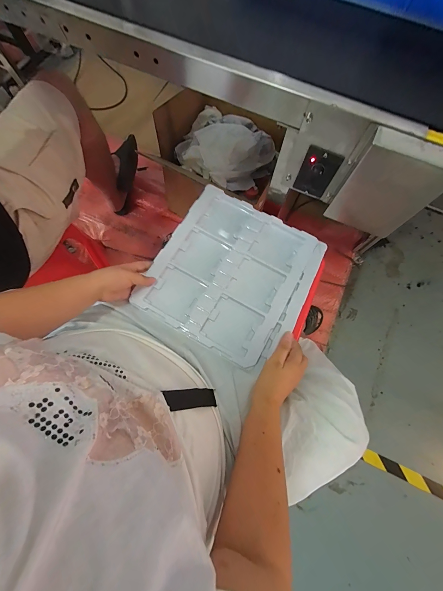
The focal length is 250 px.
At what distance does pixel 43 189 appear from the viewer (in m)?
0.529

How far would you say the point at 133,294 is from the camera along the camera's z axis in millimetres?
511

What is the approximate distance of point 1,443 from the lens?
0.140 metres

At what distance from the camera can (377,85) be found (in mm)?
490

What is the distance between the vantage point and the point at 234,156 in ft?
2.587

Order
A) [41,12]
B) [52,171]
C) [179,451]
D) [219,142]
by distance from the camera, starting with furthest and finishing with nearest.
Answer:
[219,142] > [52,171] > [41,12] > [179,451]

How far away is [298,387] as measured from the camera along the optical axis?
473 mm

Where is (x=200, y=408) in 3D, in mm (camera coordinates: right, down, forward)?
(-27, 146, 327)

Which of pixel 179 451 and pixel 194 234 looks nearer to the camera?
pixel 179 451

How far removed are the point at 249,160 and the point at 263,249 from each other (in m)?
0.434

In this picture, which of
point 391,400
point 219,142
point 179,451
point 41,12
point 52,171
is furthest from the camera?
point 391,400

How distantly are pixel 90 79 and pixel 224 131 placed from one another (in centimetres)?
113.7

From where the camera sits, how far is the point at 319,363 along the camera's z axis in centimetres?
53.7

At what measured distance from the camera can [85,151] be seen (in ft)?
2.596

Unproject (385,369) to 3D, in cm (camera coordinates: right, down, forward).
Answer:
(63.5, 28.6, 98.3)

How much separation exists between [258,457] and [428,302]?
112.5cm

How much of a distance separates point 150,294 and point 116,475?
1.212 feet

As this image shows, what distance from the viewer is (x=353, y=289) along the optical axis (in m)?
1.059

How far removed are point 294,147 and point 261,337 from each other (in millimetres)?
339

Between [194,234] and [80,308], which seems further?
[194,234]

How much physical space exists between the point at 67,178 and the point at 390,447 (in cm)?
128.8

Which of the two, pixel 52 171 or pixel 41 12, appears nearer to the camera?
pixel 41 12

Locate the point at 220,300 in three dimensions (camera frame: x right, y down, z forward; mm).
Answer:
(-2, 10, 514)
